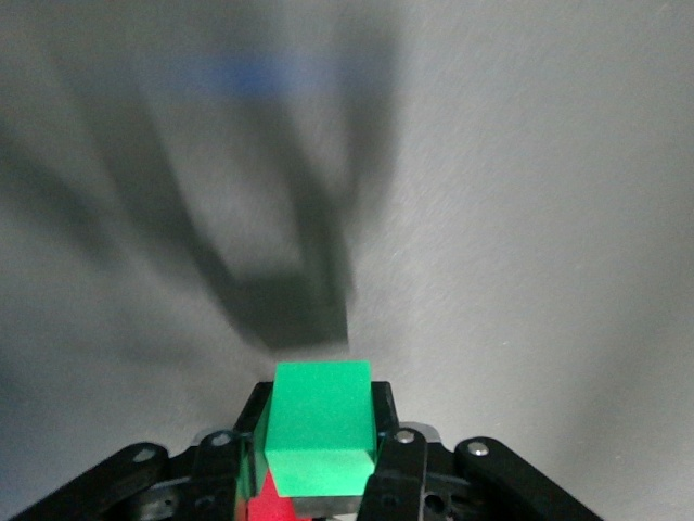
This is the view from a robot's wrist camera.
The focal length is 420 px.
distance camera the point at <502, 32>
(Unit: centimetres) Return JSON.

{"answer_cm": 11.2}

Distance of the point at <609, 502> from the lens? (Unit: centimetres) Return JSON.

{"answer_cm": 33.8}

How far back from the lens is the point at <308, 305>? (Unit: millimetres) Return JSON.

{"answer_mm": 167}

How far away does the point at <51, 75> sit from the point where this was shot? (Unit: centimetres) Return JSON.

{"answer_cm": 10.7}

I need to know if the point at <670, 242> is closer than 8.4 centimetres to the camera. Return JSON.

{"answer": false}

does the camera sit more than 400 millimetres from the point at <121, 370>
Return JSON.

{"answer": false}

